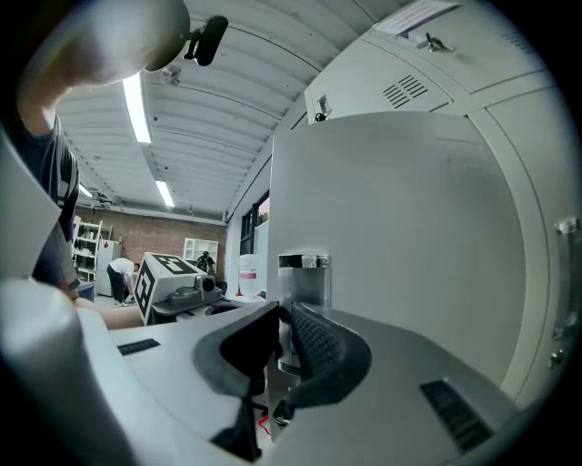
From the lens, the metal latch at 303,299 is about 0.11 m away.
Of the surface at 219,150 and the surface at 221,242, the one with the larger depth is the surface at 221,242.
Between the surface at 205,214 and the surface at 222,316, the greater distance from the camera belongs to the surface at 205,214.
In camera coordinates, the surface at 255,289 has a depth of 1.38 m.
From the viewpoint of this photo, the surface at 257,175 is 2.14 m away.
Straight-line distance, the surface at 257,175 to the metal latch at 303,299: 2.35 m.
